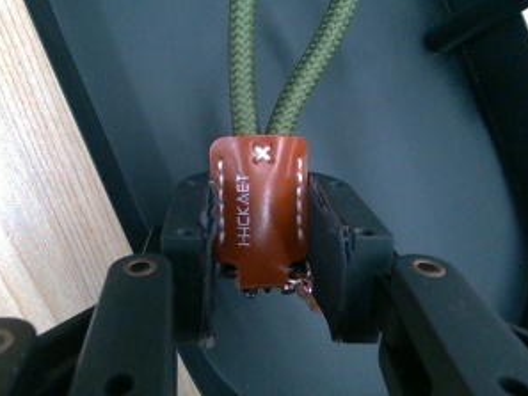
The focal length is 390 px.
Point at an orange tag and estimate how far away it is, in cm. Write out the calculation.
Position in the image: (256, 162)
Edges: (258, 135), (258, 288)
Apparent span = 288 - 135 = 153 px
Actual span ~ 3.6 cm
Distance from the camera = focal length * actual span / apparent span = 390 * 3.6 / 153 = 9.2 cm
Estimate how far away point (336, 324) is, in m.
0.08
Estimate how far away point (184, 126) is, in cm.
15.6
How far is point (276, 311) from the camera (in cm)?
15.8
